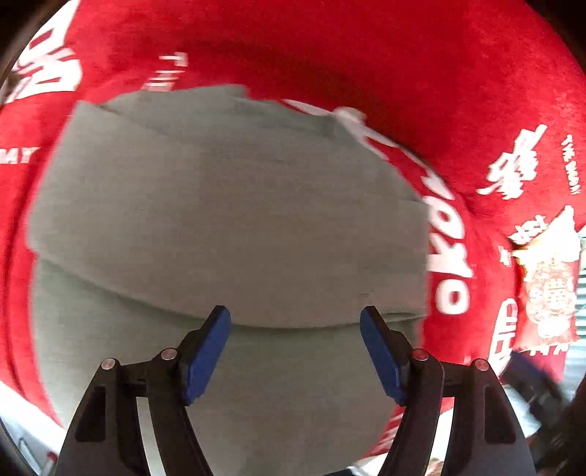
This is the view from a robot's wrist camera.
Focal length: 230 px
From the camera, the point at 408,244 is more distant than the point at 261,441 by 87 mm.
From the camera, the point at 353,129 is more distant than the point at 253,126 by 68 mm.
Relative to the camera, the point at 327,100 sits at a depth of 227 mm.
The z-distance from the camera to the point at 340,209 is 206 mm.
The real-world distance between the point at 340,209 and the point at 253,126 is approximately 115 mm.
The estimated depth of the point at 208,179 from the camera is 164 mm.
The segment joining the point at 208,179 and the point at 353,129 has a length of 200 mm.
